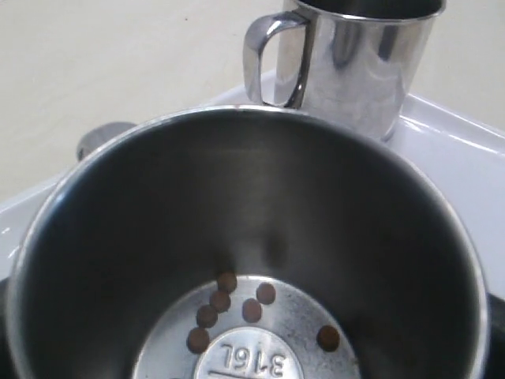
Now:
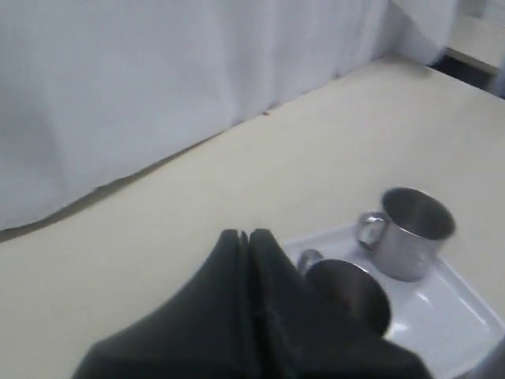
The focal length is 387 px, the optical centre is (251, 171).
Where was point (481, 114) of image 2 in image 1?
out of view
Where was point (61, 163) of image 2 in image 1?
out of view
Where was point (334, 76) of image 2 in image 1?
out of view
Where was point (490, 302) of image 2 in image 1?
out of view
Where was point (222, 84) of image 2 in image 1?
out of view
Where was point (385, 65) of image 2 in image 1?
out of view
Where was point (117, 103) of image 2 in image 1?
out of view
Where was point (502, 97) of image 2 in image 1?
out of view
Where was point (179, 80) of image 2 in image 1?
out of view
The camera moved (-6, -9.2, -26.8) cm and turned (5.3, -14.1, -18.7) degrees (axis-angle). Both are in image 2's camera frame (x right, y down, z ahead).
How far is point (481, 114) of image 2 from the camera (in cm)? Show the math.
Match in image 1: out of view, so can't triangulate
Depth by eye ~ 86.2 cm
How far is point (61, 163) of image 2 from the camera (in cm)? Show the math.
Match in image 1: out of view, so can't triangulate
Depth by eye ~ 44.0 cm
